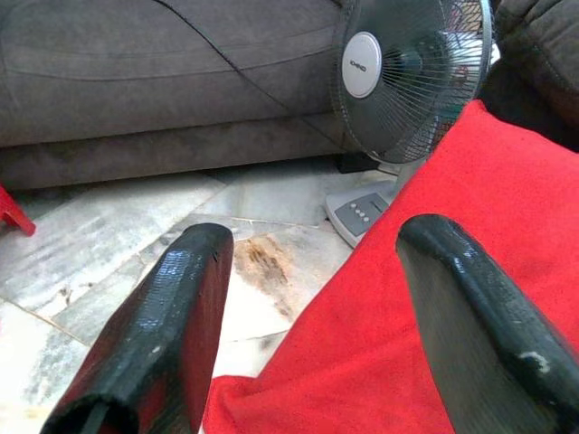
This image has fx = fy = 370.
i need the depth for the point at (387, 29)
I need it in centimetres.
54.3

Can you tell how far the point at (194, 243) is from the camera, in centimetres?
8.3

The point at (244, 63) closer than 200 centimeters to the lens?
yes

Which is further off, the point at (60, 40) or the point at (495, 318)?
point at (60, 40)

How far back from the lens is the point at (292, 306), in centimetres?
68.7

